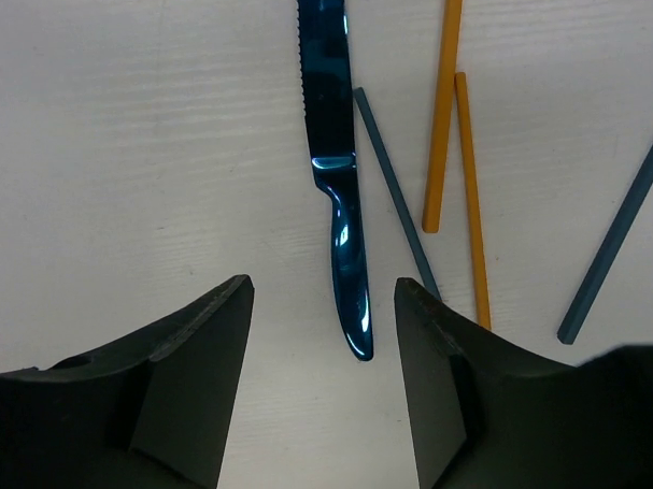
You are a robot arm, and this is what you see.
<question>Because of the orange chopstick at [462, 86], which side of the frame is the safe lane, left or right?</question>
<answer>Left.</answer>
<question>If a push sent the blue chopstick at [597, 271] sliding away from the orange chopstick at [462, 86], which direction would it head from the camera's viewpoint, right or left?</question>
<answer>Right.</answer>
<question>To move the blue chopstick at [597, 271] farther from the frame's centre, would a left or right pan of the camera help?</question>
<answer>Left.</answer>
